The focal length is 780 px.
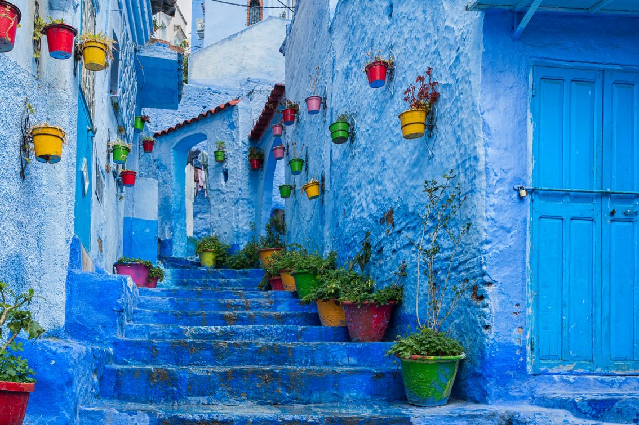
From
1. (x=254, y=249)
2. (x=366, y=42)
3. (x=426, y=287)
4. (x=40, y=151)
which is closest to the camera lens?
(x=40, y=151)

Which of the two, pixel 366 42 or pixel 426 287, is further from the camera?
pixel 366 42

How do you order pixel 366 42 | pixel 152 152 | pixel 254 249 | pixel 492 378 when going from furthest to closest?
pixel 152 152 → pixel 254 249 → pixel 366 42 → pixel 492 378

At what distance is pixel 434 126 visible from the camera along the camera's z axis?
6969 mm

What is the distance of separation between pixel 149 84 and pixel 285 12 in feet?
39.3

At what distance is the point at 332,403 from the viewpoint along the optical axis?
6223mm

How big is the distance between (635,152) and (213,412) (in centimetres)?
393

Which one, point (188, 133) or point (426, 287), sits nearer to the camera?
point (426, 287)

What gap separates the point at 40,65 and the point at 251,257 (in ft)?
28.7

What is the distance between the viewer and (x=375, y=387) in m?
6.40

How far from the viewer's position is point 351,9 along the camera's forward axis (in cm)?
921

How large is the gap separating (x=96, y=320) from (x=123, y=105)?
18.4 feet

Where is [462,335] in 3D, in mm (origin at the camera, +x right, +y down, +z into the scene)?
(1149, 986, 6364)

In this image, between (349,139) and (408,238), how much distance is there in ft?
7.00

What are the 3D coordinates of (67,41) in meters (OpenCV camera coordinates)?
(-1.72, -1.17, 5.29)

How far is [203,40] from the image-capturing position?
101 feet

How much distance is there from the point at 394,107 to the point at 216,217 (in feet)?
34.0

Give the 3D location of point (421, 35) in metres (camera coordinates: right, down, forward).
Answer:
(0.95, -1.66, 7.29)

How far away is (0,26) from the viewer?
395 cm

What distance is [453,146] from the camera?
21.6 feet

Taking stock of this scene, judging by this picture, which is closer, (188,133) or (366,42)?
(366,42)

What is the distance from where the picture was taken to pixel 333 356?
689cm

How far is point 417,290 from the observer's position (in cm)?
686
